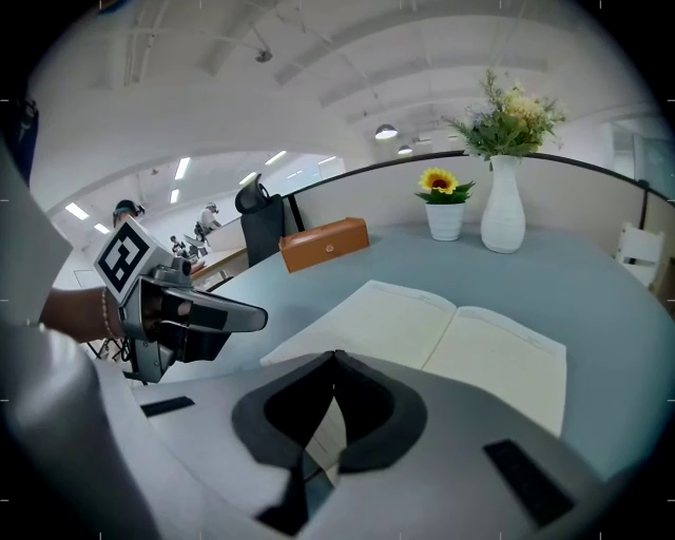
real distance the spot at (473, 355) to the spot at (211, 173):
17 feet
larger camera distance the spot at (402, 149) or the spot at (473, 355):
The spot at (402, 149)
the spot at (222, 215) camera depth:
13 feet
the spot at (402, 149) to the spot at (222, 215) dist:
21 feet
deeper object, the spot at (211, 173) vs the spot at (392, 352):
The spot at (211, 173)
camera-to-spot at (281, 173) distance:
14 feet
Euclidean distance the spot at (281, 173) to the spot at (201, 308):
18 feet
